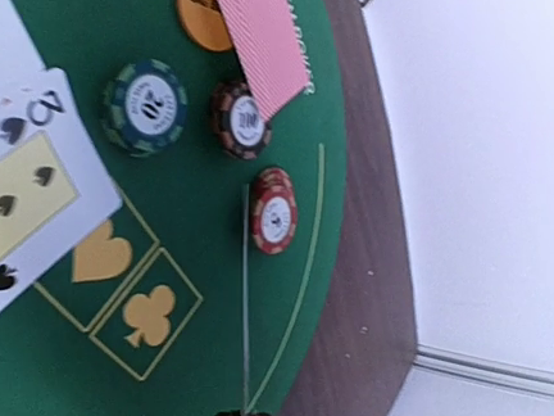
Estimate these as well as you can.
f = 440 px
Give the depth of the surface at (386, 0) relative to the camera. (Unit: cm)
Approximately 37.5 centimeters
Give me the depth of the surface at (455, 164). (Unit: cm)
Approximately 44.5 centimeters
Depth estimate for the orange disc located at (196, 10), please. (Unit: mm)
Approximately 198 millimeters
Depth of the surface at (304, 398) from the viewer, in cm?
Approximately 34.0 centimeters
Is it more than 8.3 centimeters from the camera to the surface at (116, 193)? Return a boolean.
True
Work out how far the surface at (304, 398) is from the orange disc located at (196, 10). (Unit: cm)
Approximately 29.9 centimeters
